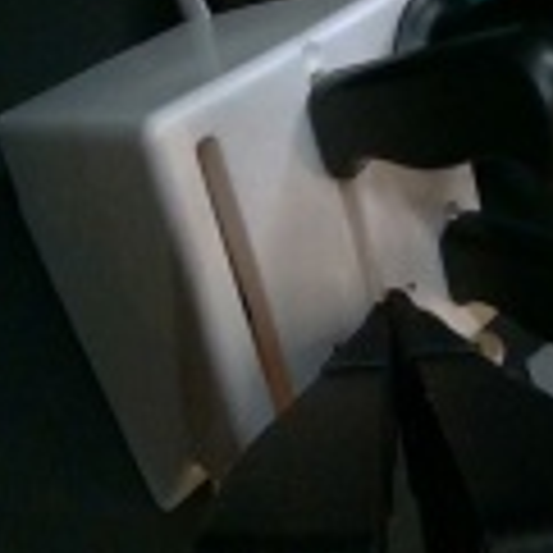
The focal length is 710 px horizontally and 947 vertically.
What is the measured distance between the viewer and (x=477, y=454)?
3.39 inches

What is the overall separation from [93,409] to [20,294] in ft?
0.125

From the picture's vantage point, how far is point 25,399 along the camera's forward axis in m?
0.239

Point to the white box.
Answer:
(185, 207)

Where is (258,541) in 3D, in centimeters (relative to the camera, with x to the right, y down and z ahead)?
(-0.2, 2.1, 7.6)

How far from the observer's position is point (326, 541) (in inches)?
2.96

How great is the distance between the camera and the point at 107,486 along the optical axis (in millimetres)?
238

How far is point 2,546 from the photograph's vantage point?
0.734ft

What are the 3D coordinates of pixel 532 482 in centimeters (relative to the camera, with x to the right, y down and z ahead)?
(2.9, 1.7, 7.9)

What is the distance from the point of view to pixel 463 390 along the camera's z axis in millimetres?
102

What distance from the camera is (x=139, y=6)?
0.301 meters

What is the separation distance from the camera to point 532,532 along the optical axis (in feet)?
0.236
